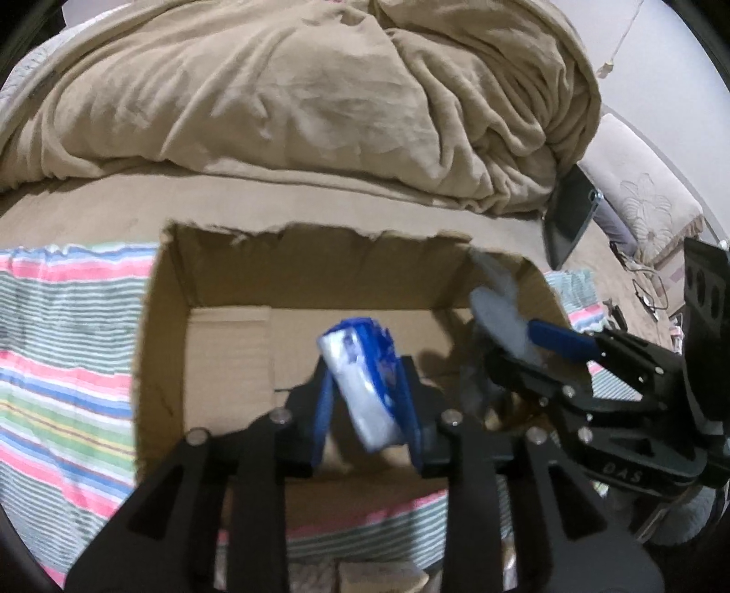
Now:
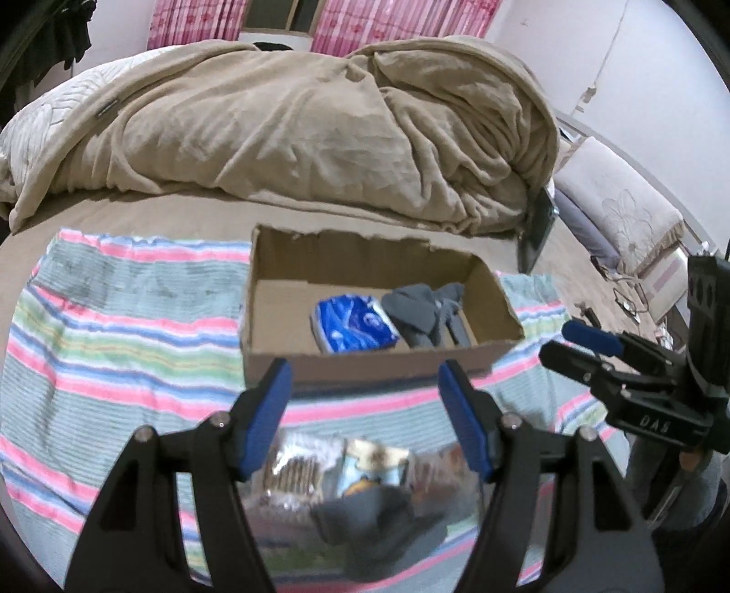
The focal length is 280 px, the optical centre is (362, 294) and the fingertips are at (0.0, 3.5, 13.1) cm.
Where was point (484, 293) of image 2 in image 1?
[533, 307]
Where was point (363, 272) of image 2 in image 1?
[362, 284]
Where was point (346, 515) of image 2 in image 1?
out of view
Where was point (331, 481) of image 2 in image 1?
out of view
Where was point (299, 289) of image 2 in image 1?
[255, 321]
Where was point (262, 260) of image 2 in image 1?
[190, 277]
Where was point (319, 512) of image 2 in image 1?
out of view
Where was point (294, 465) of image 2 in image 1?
out of view
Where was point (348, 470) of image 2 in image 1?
out of view
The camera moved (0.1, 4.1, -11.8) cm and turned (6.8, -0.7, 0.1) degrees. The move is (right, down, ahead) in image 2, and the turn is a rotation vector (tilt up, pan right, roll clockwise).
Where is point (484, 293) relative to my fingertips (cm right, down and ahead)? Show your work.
In image 1: (533, 307)
Lens distortion: too large to triangulate
Depth ≈ 30.5 cm
Right of the camera ≈ 14.2 cm
Down from the camera ≈ -0.2 cm
From the fingertips = (right, down, depth) − fingertips = (14.2, -0.2, 30.5) − (0.0, 3.5, 13.1) = (14.2, -3.7, 17.4) cm
Between the fingers? no
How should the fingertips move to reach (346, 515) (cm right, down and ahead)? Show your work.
In image 1: out of view, so can't triangulate
Depth ≈ 12.6 cm
Right of the camera ≈ -0.9 cm
Down from the camera ≈ 12.9 cm
From the fingertips = (right, down, depth) − fingertips = (-0.9, 12.9, 12.6) − (0.0, 3.5, 13.1) = (-0.9, 9.4, -0.5) cm
Between the fingers? no
